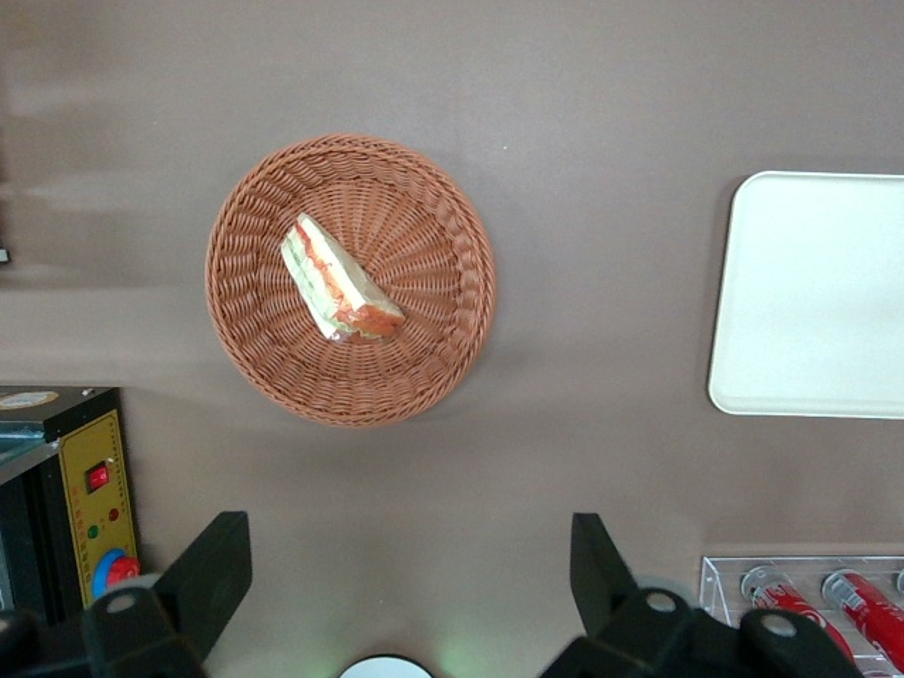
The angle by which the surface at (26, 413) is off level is 88 degrees.
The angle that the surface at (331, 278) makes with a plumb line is 48 degrees.
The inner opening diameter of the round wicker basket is 27 cm.
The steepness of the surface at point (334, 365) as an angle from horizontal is 10 degrees.
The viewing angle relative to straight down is 12 degrees.
